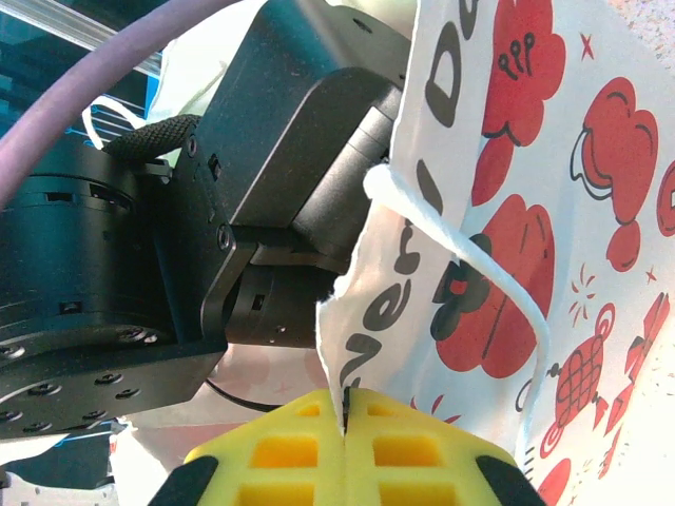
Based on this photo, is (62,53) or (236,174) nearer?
(236,174)

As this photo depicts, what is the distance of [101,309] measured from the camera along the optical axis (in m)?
0.097

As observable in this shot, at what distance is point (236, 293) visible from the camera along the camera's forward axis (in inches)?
4.98

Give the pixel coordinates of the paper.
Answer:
[506,211]

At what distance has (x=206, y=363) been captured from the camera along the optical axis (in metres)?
0.119

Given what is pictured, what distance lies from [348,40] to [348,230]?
0.047 m

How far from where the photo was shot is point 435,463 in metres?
0.067

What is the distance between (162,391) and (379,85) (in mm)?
104

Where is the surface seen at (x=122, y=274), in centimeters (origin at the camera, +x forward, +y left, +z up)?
(10.7, 5.6, -0.5)

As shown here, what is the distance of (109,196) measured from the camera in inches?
4.64

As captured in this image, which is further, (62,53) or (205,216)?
(62,53)

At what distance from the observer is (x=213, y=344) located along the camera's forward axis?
0.386 feet

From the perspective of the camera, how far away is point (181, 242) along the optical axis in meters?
0.123

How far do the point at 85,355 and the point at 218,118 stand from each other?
0.068 meters

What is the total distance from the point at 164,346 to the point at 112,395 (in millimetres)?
21

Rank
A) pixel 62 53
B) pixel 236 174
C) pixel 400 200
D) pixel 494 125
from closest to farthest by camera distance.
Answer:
pixel 400 200
pixel 236 174
pixel 494 125
pixel 62 53

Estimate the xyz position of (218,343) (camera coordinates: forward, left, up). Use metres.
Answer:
(0.119, 0.035, -0.025)

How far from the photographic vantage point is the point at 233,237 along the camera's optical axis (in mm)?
104
